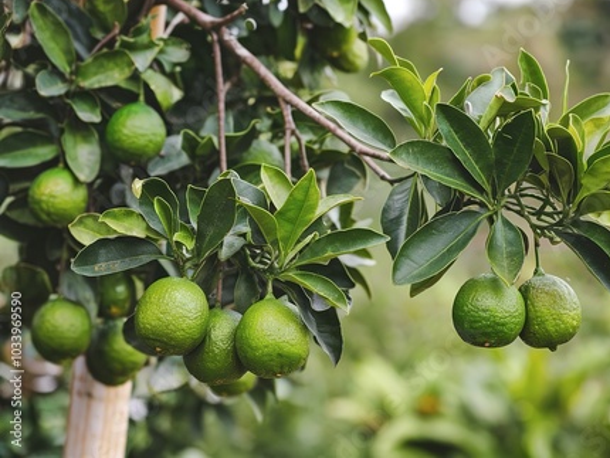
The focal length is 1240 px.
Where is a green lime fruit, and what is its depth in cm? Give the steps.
Pixel: (273, 339)
Edge pixels: (260, 301), (285, 375)
Size in the image = √((285 − 260)² + (375 − 301)²) = 78 px
True size ≈ 4.9 cm
Distance from the camera = focal length × true size ÷ size in the image = 1240 × 4.9 ÷ 78 = 77.9 cm
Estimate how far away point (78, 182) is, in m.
0.916
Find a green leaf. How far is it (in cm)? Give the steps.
Pixel: (339, 246)
Edge pixels: (292, 264), (387, 237)
Size in the image = √((387 − 292)² + (264 − 237)²) = 99 px
True size ≈ 6.3 cm
Distance from the camera = focal length × true size ÷ size in the image = 1240 × 6.3 ÷ 99 = 78.9 cm
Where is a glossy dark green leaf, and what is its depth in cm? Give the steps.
Pixel: (436, 165)
Edge pixels: (399, 145), (481, 189)
Size in the image = √((481 − 399)² + (189 − 145)²) = 93 px
True size ≈ 6.1 cm
Distance from the camera = focal length × true size ÷ size in the image = 1240 × 6.1 ÷ 93 = 81.3 cm
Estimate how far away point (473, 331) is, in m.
0.798
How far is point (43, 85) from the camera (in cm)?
90.6
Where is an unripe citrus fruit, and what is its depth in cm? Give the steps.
Pixel: (172, 316)
Edge pixels: (159, 355), (185, 280)
Size in the image = √((185 − 159)² + (355 − 280)²) = 79 px
True size ≈ 5.0 cm
Distance from the camera = focal length × true size ÷ size in the image = 1240 × 5.0 ÷ 79 = 78.5 cm
